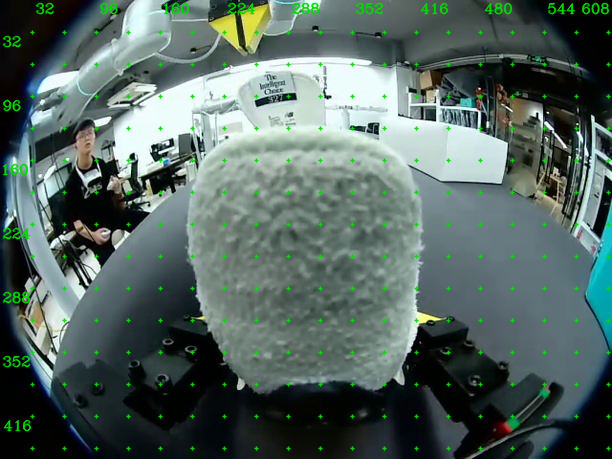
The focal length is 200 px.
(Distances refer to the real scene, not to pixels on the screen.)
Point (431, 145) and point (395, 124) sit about 19.3 cm from each other.
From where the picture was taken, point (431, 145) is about 40.1 cm away.
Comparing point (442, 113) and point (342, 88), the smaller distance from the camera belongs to point (442, 113).
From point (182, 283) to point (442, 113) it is 431.7 cm.
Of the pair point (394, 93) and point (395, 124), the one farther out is point (394, 93).
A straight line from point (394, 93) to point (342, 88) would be 129.6 cm long.
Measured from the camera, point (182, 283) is 16.2 cm away.
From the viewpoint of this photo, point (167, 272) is 17.6 cm away.
